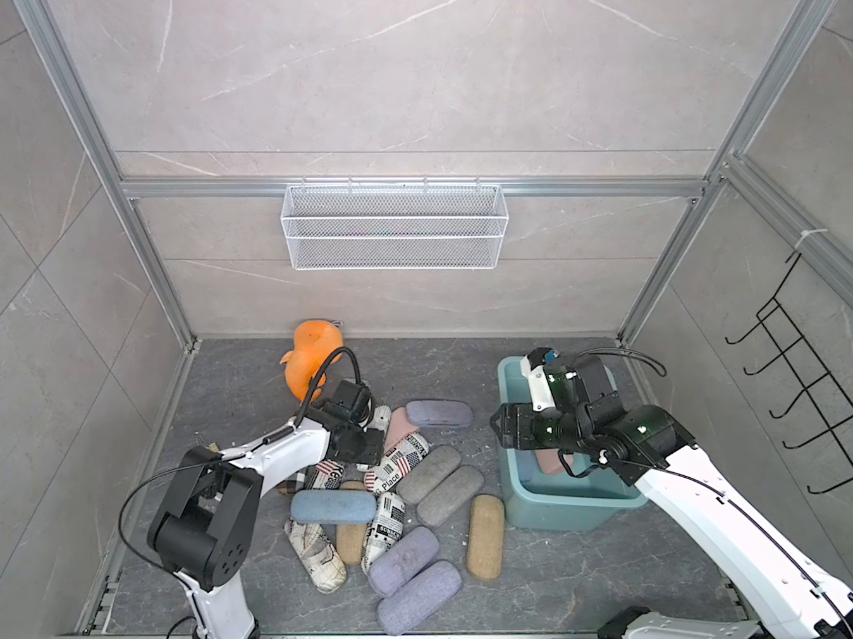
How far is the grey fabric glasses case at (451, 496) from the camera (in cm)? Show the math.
True size: about 16.2 cm
Endpoints: (422, 521), (480, 470)
Size in the image = sqrt((480 - 422)^2 + (521 - 470)^2) = 77 px
Focal length: about 460 px
Distance from the camera = focal length * true size / size in the image = 460 * 16.2 / 77 = 96.8 cm
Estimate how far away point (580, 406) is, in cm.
55.7
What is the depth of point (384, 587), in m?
0.770
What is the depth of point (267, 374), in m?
1.154
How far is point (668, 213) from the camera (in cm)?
100.1
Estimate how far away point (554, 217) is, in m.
1.007
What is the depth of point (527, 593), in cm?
82.8
